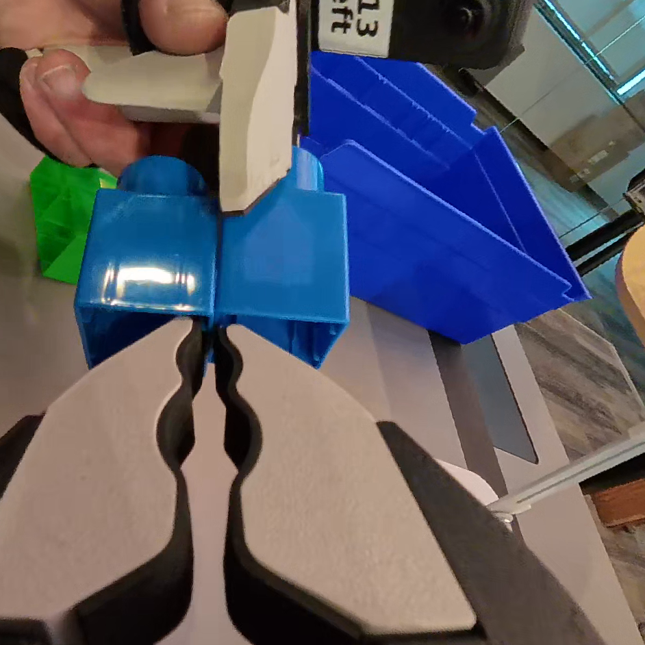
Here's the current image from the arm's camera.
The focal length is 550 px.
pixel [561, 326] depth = 378.9 centimeters.
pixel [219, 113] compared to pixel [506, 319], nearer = Pixel [219, 113].
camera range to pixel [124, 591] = 6.2 centimeters.
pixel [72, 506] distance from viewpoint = 7.1 centimeters.
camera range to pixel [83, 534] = 6.7 centimeters.
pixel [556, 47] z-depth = 563.2 centimeters.
